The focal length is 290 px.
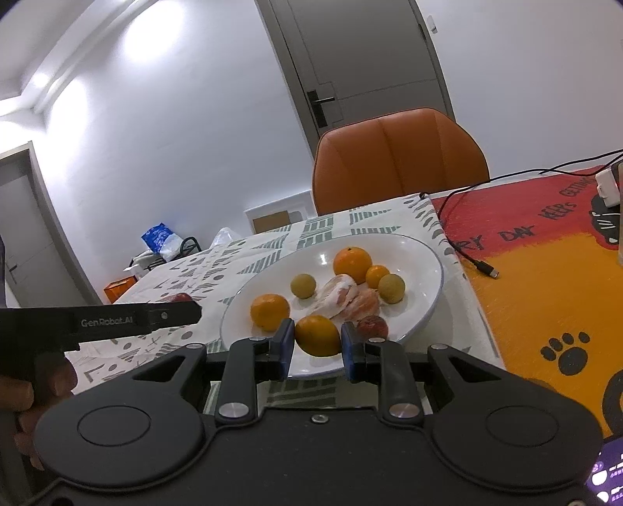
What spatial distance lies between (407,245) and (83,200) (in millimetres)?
2843

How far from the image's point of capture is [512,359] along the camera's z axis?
16.6 cm

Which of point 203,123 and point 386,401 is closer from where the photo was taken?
point 386,401

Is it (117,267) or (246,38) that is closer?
(246,38)

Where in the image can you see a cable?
[483, 266]

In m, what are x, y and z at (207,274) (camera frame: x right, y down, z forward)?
(-0.199, 0.031, 0.490)

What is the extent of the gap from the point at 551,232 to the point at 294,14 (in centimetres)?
177.4

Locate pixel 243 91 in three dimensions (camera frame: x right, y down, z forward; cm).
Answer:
(-46.4, -101.1, 152.3)

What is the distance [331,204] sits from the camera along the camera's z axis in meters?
0.722

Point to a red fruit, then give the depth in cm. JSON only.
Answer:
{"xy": [372, 326], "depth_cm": 21.5}

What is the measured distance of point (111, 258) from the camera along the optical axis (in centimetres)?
220.0

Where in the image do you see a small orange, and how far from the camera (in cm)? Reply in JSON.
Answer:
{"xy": [317, 335], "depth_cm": 12.5}

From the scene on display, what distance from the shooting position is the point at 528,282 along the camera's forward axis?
22.5 cm

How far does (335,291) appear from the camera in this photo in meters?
0.244

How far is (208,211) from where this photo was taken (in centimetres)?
191.0

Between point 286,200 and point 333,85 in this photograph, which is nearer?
point 333,85

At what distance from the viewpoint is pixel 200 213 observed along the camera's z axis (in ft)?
6.305

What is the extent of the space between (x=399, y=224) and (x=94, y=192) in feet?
8.558

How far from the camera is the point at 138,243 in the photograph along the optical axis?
2.090 m

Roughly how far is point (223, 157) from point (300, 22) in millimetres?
994
